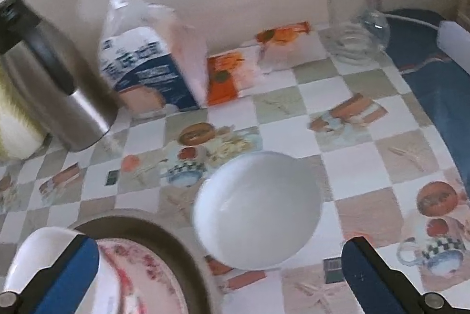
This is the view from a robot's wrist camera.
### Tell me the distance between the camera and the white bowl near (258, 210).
27.9 cm

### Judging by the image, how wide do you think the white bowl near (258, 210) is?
11.5 cm

